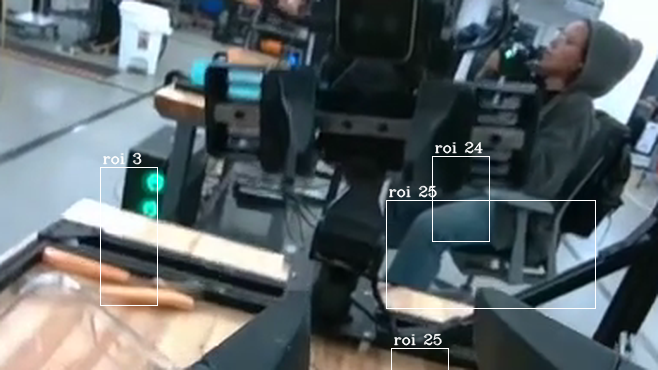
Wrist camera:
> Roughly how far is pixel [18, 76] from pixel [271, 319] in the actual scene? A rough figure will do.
~17 feet
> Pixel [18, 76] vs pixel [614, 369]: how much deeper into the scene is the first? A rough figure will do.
~15 feet
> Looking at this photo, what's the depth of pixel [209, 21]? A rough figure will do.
~18 feet
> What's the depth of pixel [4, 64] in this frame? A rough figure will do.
~16 feet
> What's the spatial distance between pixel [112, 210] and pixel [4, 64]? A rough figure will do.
~16 feet
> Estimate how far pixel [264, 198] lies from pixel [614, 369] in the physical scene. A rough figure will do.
~9 feet
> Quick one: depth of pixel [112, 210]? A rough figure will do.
~3 feet
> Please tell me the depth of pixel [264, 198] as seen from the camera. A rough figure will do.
~9 feet
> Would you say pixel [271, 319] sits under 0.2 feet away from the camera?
no
